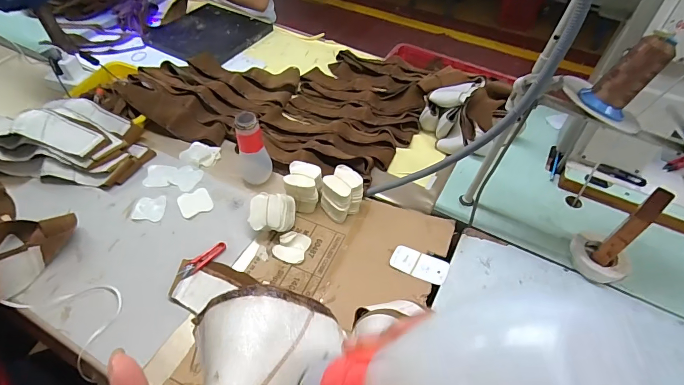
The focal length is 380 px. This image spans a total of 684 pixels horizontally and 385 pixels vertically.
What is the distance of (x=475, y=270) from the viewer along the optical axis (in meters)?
0.69

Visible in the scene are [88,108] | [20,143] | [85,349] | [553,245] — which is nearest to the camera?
[85,349]

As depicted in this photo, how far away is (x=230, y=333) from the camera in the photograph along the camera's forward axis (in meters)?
0.24

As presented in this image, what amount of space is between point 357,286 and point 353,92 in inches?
21.49

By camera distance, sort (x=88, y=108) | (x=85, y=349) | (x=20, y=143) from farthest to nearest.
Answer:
(x=88, y=108) > (x=20, y=143) > (x=85, y=349)

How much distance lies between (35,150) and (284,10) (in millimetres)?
2141

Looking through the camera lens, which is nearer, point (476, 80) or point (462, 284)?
point (462, 284)

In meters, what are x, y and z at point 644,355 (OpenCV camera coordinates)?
(0.481, 0.258, 0.604)

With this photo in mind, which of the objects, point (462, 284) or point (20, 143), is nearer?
point (462, 284)

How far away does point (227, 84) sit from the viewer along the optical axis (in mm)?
1016

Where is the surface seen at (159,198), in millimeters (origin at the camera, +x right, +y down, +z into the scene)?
(-389, 12, 812)

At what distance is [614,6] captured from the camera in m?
0.71

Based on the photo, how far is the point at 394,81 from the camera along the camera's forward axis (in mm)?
1098

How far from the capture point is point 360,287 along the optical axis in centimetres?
69.5

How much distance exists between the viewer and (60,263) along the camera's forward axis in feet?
2.35

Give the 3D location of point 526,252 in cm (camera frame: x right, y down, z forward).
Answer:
(34.9, 11.4, 72.1)

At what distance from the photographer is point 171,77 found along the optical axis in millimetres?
999

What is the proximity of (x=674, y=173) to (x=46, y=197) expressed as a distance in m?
1.40

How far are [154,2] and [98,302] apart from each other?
1120mm

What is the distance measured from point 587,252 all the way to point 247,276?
2.071ft

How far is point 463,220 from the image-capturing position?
2.499 ft

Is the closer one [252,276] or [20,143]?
[252,276]

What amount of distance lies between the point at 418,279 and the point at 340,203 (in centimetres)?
20.8
